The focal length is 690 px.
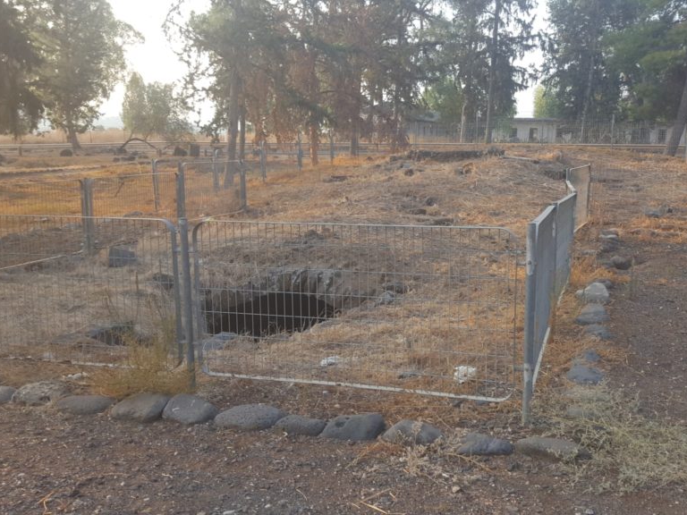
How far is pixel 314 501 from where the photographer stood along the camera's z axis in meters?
3.76

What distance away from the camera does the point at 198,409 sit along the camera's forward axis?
4.94m

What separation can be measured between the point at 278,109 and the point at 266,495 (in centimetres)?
2425

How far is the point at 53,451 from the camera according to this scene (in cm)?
452

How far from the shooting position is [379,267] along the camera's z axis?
30.2ft

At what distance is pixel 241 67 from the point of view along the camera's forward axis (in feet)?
84.0

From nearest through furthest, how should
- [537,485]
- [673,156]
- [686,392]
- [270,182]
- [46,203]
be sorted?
[537,485] < [686,392] < [46,203] < [270,182] < [673,156]

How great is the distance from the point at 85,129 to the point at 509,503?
63207 millimetres

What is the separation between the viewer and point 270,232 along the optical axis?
1195 cm

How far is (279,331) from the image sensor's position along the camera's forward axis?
22.7 ft

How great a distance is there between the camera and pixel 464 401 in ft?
16.2

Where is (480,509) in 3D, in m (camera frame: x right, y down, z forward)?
(0.72, 1.32, 3.60)

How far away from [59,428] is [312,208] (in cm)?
1206

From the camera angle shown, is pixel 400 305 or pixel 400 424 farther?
pixel 400 305

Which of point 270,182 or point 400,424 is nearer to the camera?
point 400,424

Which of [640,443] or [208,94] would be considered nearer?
[640,443]

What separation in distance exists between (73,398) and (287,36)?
2369 centimetres

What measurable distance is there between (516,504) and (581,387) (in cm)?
167

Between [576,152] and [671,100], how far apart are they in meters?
15.6

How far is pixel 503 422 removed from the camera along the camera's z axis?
4589 millimetres

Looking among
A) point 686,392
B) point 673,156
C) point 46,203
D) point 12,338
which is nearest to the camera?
point 686,392

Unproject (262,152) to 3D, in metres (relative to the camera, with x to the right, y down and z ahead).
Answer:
(-2.57, -3.35, 22.20)

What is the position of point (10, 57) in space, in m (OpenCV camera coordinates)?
(-12.61, -7.58, 26.93)
